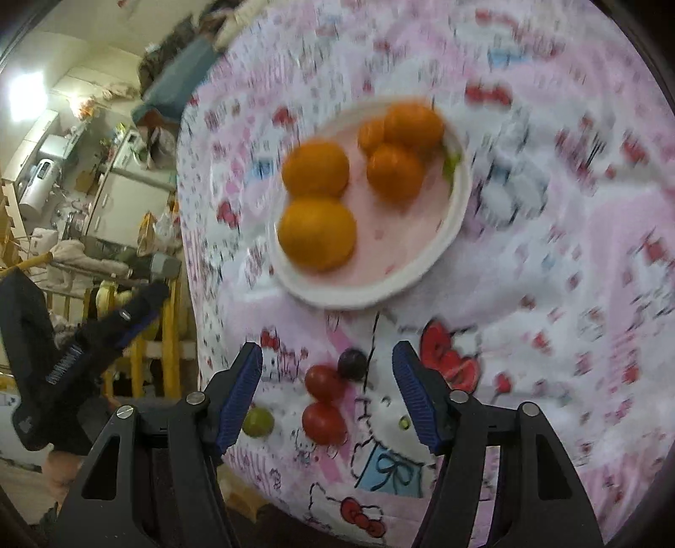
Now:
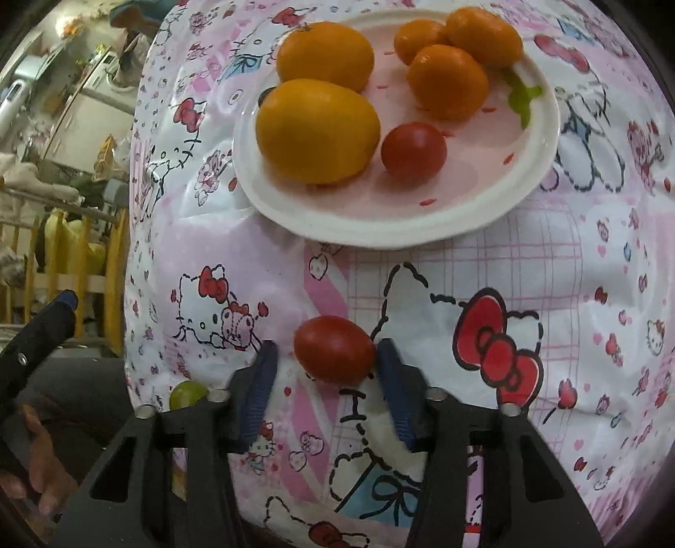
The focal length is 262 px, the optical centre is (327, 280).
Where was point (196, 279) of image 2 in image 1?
[258, 336]
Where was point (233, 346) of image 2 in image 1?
[285, 379]
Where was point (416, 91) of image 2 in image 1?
[374, 188]
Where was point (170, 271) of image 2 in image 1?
[237, 333]
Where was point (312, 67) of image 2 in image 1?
[305, 183]
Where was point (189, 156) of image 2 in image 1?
[236, 249]
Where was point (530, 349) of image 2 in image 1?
[471, 354]
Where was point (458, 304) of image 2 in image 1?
[418, 330]
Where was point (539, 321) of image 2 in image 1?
[477, 332]
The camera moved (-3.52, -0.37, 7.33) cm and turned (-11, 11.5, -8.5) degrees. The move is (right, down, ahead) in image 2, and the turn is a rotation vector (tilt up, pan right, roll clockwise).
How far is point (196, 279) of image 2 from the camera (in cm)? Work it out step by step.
In image 1: (258, 336)
Lens distortion: too large to triangulate
Depth by eye ≈ 15.8 cm
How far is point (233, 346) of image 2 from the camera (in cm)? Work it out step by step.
In image 1: (285, 379)
Lens distortion: too large to triangulate
Depth by eye ≈ 15.2 cm
